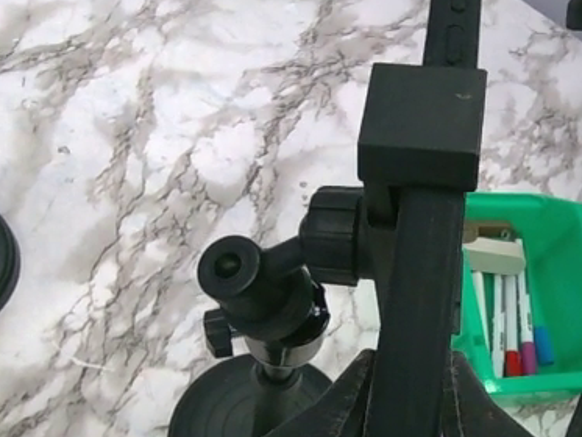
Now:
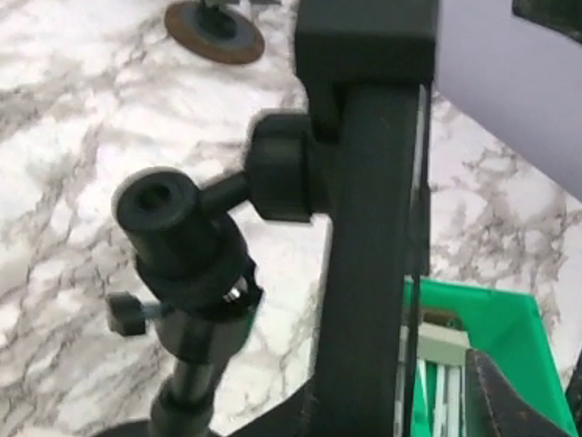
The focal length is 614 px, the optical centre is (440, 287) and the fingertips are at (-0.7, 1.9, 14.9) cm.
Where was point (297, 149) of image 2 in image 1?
[349, 224]
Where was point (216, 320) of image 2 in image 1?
[292, 346]
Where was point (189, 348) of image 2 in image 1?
[272, 358]
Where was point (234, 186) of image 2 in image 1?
[292, 254]
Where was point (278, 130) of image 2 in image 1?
[332, 207]
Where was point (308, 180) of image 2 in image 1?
[357, 250]
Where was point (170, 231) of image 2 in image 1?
[244, 291]
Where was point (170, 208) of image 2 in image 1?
[242, 275]
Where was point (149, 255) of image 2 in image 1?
[230, 306]
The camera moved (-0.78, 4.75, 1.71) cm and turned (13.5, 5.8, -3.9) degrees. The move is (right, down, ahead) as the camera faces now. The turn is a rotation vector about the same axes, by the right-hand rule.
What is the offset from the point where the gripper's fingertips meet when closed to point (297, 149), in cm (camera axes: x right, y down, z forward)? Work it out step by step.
Same point in image 1: (349, 224)
Lens distortion: small
Without the rotation = (349, 224) rotated by (-13.5, -5.8, 3.9) degrees = (283, 361)
Shift in y = 361 - 149 = 212 px
Pixels from centre = 361 - 287 = 74 px
Depth = (focal length × move down - pixels from centre × move ahead) / shift = (614 × 4.75 - 74 × 1.71) / 212 = (2916.5 - 126.54) / 212 = 2789.96 / 212 = 13.2 cm
Right of the camera = (x - centre x) × depth / focal length = (297 - 440) × 13.2 / 614 = -3.1 cm
Down from the camera = (y - centre y) × depth / focal length = (149 - 287) × 13.2 / 614 = -3.0 cm
Offset = (right, down, depth) - fingertips = (-3.1, -3.0, 13.2) - (-0.7, 1.9, 14.9) = (-2.4, -4.9, -1.7) cm
Would the fingertips close on that exact spot? no
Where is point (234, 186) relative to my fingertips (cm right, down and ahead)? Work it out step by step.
Same point in image 1: (292, 254)
Lens distortion: small
Without the rotation = (292, 254) rotated by (-13.5, -5.8, 3.9) degrees = (219, 388)
Shift in y = 388 - 186 = 202 px
Pixels from centre = 388 - 287 = 101 px
Depth = (focal length × move down - pixels from centre × move ahead) / shift = (614 × 4.75 - 101 × 1.71) / 202 = (2916.5 - 172.71) / 202 = 2743.79 / 202 = 13.6 cm
Right of the camera = (x - centre x) × depth / focal length = (234 - 440) × 13.6 / 614 = -4.6 cm
Down from the camera = (y - centre y) × depth / focal length = (186 - 287) × 13.6 / 614 = -2.2 cm
Offset = (right, down, depth) - fingertips = (-4.6, -2.2, 13.6) - (-0.7, 1.9, 14.9) = (-3.9, -4.1, -1.3) cm
Would the fingertips close on that exact spot? no
